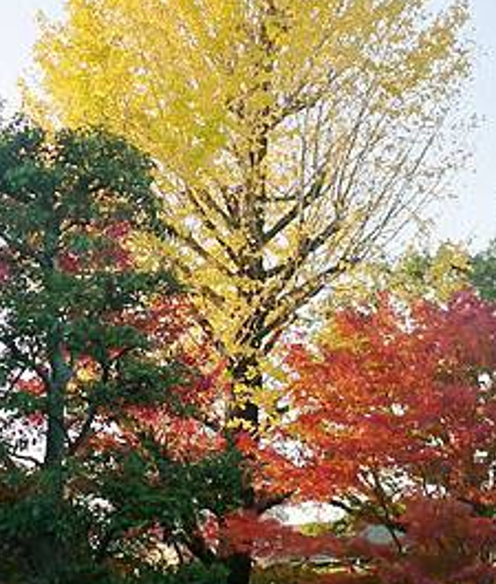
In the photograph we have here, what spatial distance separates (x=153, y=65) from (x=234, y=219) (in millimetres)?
1915

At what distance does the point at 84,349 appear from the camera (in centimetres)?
1143

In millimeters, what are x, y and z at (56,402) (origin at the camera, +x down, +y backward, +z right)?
(958, -11474, -1674)

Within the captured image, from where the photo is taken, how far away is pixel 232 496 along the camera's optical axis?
12.0m

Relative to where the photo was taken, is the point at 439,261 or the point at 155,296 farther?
the point at 439,261

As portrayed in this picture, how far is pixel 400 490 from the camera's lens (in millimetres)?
12874

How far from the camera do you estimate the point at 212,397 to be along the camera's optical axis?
1355 centimetres

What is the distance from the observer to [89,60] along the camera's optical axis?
1437 cm

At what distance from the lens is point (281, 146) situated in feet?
46.8

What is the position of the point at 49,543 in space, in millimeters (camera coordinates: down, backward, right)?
(2146, -11307, -1692)

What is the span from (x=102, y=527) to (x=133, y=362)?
1.44 m

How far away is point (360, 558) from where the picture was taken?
12.7 meters

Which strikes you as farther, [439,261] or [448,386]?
[439,261]

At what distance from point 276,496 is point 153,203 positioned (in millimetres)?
3540

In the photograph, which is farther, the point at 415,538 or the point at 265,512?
the point at 265,512

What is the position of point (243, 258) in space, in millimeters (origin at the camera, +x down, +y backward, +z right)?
(-364, -14046, -46)

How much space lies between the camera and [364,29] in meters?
14.4

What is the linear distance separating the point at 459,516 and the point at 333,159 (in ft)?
14.8

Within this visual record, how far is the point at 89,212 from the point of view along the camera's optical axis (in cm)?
1192

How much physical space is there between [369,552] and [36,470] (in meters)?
3.17

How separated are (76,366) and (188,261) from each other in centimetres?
211
